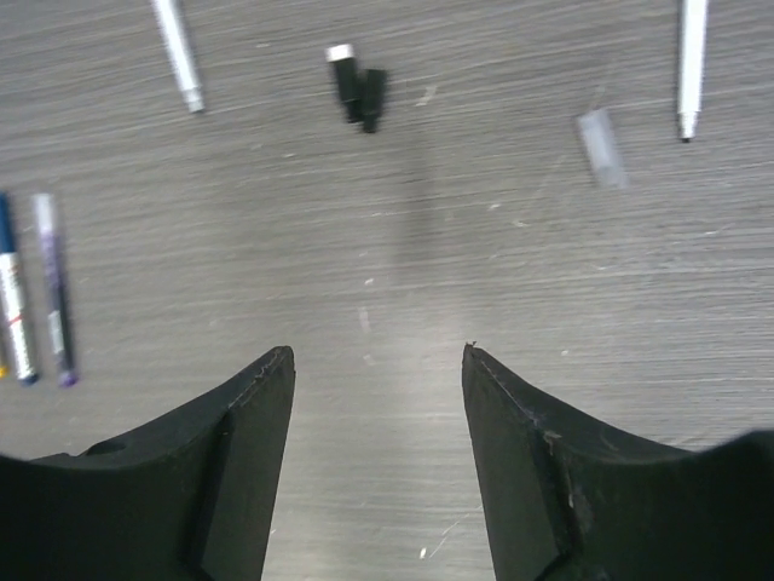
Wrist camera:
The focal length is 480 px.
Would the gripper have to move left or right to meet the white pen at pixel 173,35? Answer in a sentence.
The lateral correction needed for the white pen at pixel 173,35 is to the left.
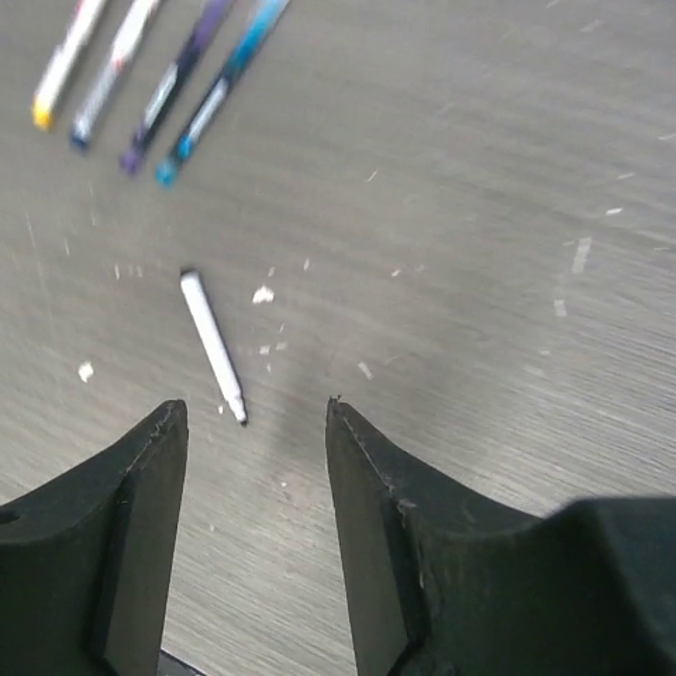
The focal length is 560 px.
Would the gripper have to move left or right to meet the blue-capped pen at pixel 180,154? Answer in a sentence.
The lateral correction needed for the blue-capped pen at pixel 180,154 is to the left.
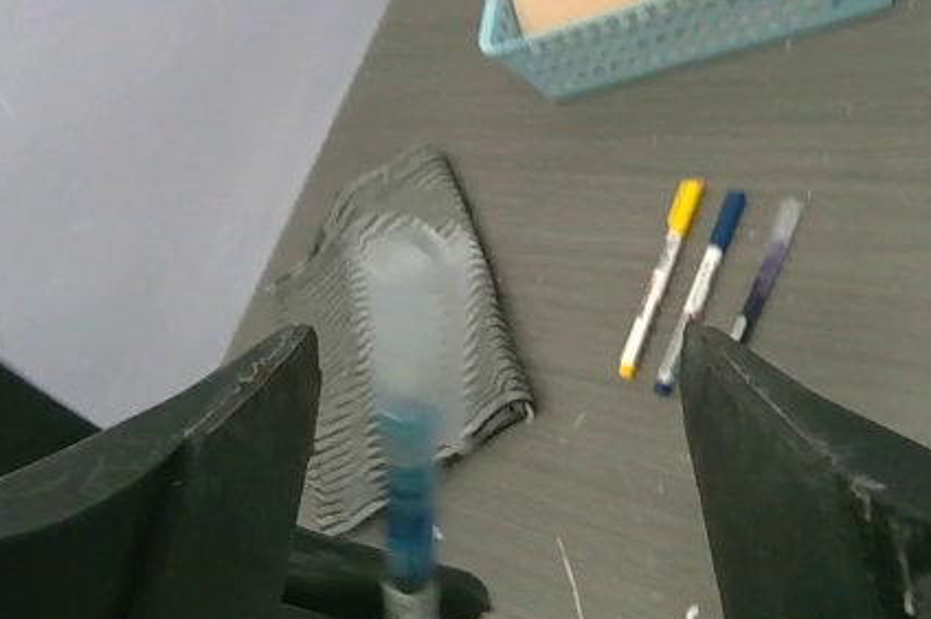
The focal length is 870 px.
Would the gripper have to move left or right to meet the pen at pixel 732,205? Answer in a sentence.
The lateral correction needed for the pen at pixel 732,205 is to the right.
